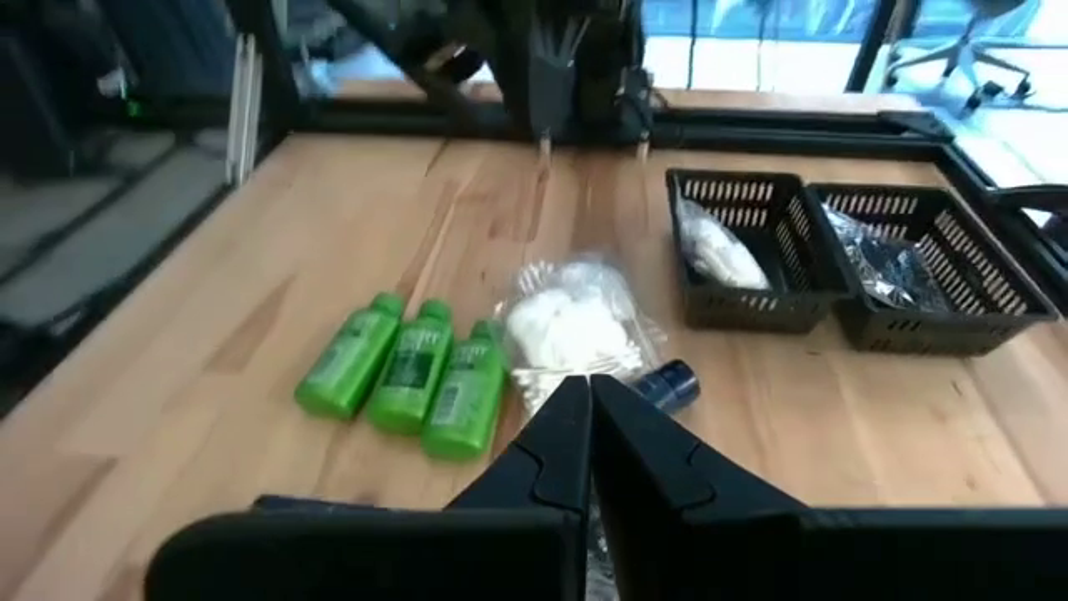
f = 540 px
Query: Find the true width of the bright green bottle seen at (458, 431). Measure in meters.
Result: about 0.038 m
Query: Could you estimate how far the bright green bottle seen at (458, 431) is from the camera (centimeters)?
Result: about 30.5 cm
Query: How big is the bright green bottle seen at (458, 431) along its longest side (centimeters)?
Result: about 8.5 cm
